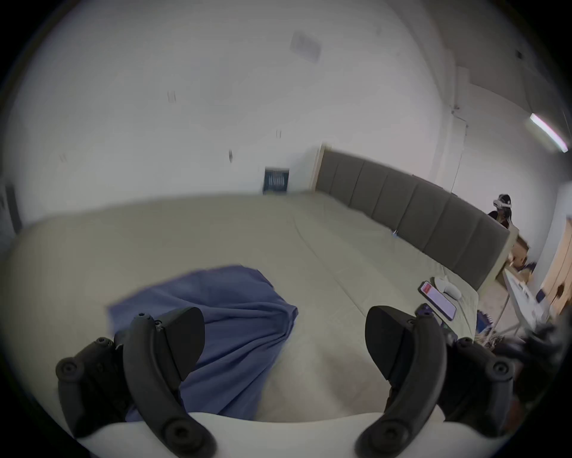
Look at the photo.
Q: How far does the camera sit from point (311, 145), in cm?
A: 107.6cm
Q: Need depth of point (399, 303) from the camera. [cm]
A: 37.4cm
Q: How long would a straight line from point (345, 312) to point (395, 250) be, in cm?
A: 44.6cm
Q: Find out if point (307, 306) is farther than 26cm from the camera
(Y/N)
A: Y
